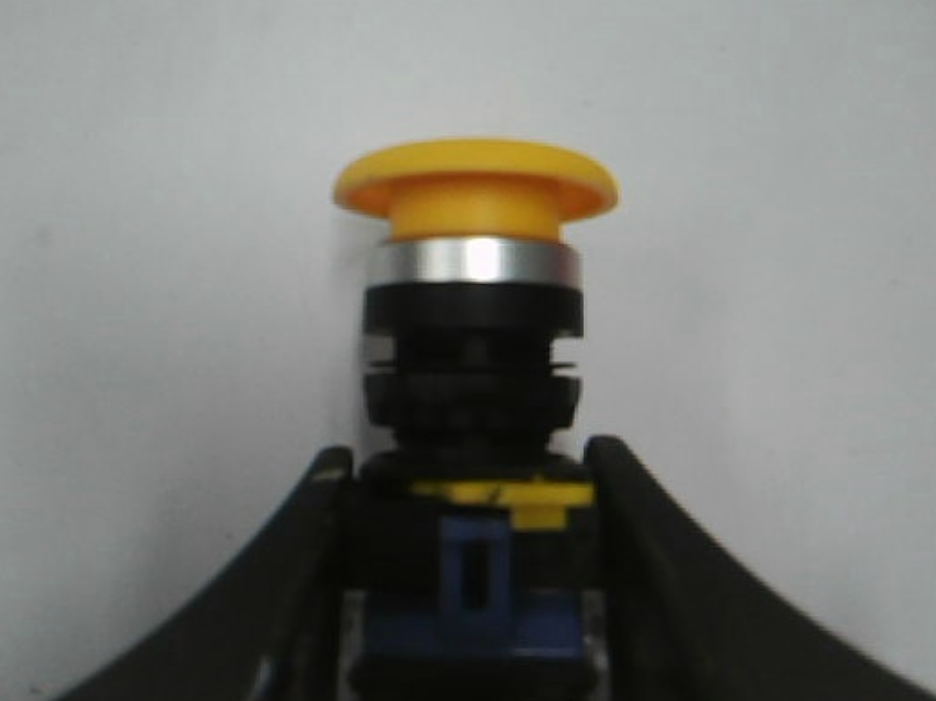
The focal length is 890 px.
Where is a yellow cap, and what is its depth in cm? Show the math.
Position in the image: (461, 186)
Endpoints: (335, 187), (617, 190)
Size in pixels = √((617 − 335)² + (190 − 187)²) = 282 px
Actual size ≈ 3.6 cm
Depth = focal length × actual size / size in pixels = 890 × 3.6 / 282 = 11.4 cm
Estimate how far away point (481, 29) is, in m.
0.15
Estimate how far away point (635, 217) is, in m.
0.15
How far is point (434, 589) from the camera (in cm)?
7.9
